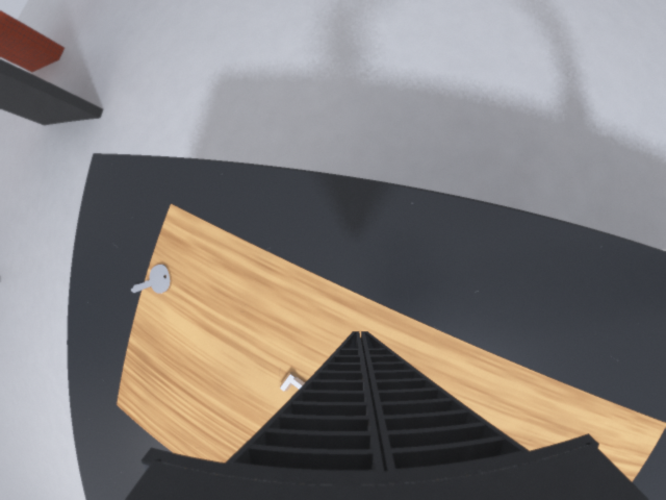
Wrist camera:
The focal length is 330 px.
Can you tell me which is farther away, the surface at (96,270) or the hex key @ (290,381)?
the surface at (96,270)
Is it the case that the surface at (527,284) lies farther from the camera than the surface at (143,179)? Yes or no?
no
Give me the depth of the surface at (561,210). Give it in centimeters. A rough figure will do.
76 cm
does the camera sit more than 40 cm from the surface at (213,163)
Yes or no?
no
Find which of the surface at (420,132) and the surface at (205,449) lies farther from the camera.
the surface at (420,132)
